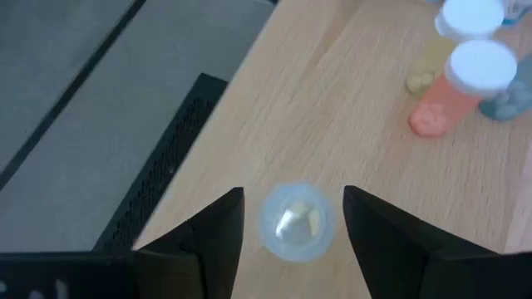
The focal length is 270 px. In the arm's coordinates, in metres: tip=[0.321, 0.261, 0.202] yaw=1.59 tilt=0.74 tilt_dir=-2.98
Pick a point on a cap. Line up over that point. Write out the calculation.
Cap: pixel (480, 66)
Spot straight below the gripper: (299, 220)
Gap right in the picture ≈ 0.085 m
Gap up in the picture ≈ 0.056 m
Picture right, in the arm's axes = (cos(yaw), sin(yaw)) = (cos(1.59), sin(1.59)) = (-0.019, 1.000)
Picture up, in the arm's axes = (-sin(yaw), cos(yaw)) = (-1.000, -0.019)
Move = gap right × picture right + gap up × picture up = 0.085 × (-0.019, 1.000) + 0.056 × (-1.000, -0.019) = (-0.058, 0.084) m
Target = tip + move = (0.321, 0.261) + (-0.058, 0.084) = (0.263, 0.345) m
Distance to move = √((-0.058)² + 0.084²) = 0.102 m
Already lined up (within 0.02 m)? 0.102 ≥ 0.02, so no
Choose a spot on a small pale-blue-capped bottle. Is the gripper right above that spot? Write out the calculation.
Small pale-blue-capped bottle: pixel (501, 107)
Spot straight below the gripper: (299, 220)
Gap right in the picture ≈ 0.127 m
Gap up in the picture ≈ 0.064 m
Picture right, in the arm's axes = (cos(yaw), sin(yaw)) = (cos(1.59), sin(1.59)) = (-0.019, 1.000)
Picture up, in the arm's axes = (-sin(yaw), cos(yaw)) = (-1.000, -0.019)
Move = gap right × picture right + gap up × picture up = 0.127 × (-0.019, 1.000) + 0.064 × (-1.000, -0.019) = (-0.066, 0.126) m
Target = tip + move = (0.321, 0.261) + (-0.066, 0.126) = (0.255, 0.387) m
Distance to move = √((-0.066)² + 0.126²) = 0.142 m
Lined up (within 0.02 m)? 0.142 ≥ 0.02, so no
